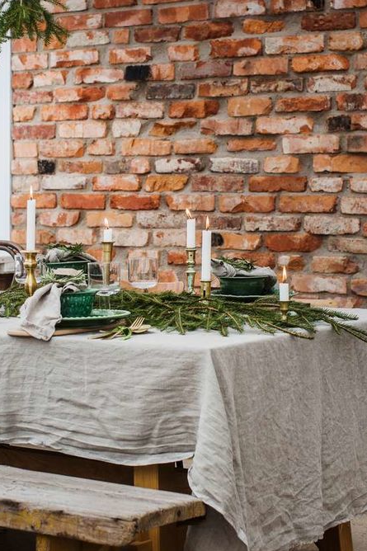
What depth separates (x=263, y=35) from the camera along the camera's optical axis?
5075 millimetres

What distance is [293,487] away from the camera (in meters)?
2.92

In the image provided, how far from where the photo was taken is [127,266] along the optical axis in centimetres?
323

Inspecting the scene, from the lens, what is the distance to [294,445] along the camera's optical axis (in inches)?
115

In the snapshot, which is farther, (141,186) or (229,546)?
(141,186)

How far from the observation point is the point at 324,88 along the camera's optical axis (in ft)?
16.2

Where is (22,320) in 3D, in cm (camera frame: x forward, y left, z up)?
(294, 42, -12)

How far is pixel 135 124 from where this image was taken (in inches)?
213

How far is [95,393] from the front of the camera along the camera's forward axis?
2.82 meters

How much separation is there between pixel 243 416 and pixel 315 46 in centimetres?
261

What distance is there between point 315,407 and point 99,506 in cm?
80

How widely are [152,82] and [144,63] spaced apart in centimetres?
11

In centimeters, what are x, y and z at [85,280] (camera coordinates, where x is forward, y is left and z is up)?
(334, 29, -1)

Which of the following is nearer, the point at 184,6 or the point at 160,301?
the point at 160,301

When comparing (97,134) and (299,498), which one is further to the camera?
(97,134)

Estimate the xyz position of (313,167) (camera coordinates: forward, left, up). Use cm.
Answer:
(497, -57, 47)

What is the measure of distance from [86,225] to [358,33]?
163cm

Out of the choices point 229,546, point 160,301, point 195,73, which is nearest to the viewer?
point 229,546

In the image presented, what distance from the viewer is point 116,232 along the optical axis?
5.44m

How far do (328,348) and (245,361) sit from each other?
40 centimetres

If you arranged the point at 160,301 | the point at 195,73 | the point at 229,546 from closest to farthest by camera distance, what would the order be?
1. the point at 229,546
2. the point at 160,301
3. the point at 195,73

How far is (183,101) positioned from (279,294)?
7.69ft

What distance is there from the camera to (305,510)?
2966 millimetres
